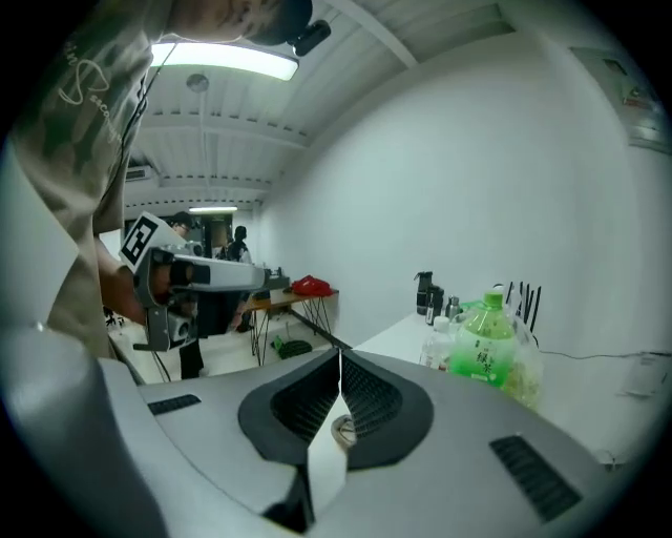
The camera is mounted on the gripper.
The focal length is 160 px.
**Question:** what depth is the surface at (301, 159) at
Tell me briefly.
**Answer:** The camera is separated from the surface at (301, 159) by 2.16 m.

**Question:** camera to the surface at (315, 243) longer than camera to the surface at (268, 203)? Return a boolean.
**Answer:** False

**Question:** In terms of distance from the camera, does the surface at (312, 329) exceed the surface at (473, 342)? Return a boolean.
**Answer:** True

**Question:** What's the spatial distance between the surface at (252, 144) and the surface at (315, 243)? Tell me briefly.
**Answer:** Taking depth into account, the surface at (252, 144) and the surface at (315, 243) are 1.97 m apart.

